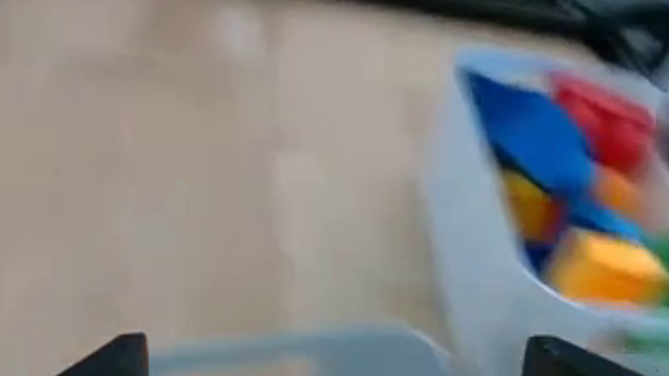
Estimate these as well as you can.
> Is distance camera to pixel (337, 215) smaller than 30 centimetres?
no
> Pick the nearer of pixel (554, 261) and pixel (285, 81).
Pixel (554, 261) is nearer.
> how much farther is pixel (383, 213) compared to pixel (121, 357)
About 32.6 centimetres further away.
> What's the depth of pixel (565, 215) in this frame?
I'd say 34.5 centimetres.
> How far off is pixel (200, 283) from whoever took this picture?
Around 34.1 centimetres.
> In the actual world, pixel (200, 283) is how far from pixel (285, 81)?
I get 19.4 centimetres.
